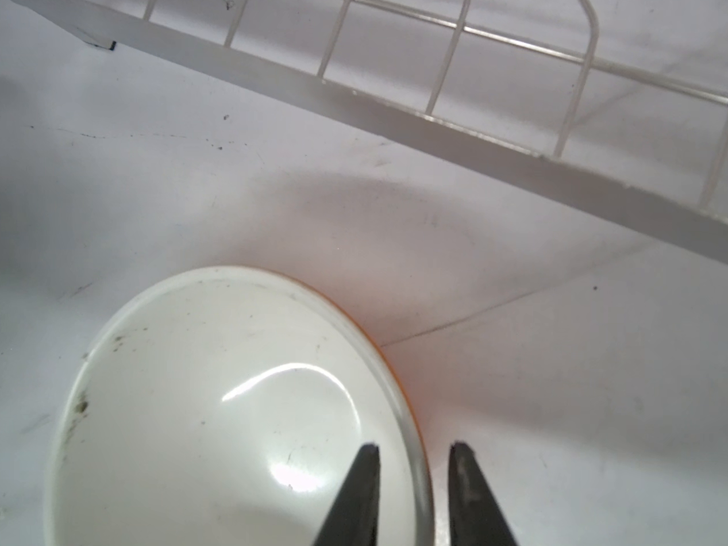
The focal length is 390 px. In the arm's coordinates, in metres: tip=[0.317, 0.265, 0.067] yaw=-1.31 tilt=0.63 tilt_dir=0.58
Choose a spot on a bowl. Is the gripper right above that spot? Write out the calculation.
Bowl: pixel (234, 391)
Where the gripper would land: (405, 465)
Gap right in the picture ≈ -0.073 m
Gap up in the picture ≈ 0.007 m
Picture right, in the arm's axes = (cos(yaw), sin(yaw)) = (cos(-1.31), sin(-1.31)) = (0.258, -0.966)
Picture up, in the arm's axes = (-sin(yaw), cos(yaw)) = (0.966, 0.258)
Move = gap right × picture right + gap up × picture up = -0.073 × (0.258, -0.966) + 0.007 × (0.966, 0.258) = (-0.012, 0.072) m
Target = tip + move = (0.317, 0.265) + (-0.012, 0.072) = (0.305, 0.337) m
Length of the move = √((-0.012)² + 0.072²) = 0.073 m
Lined up (within 0.02 m)? 0.073 ≥ 0.02, so no
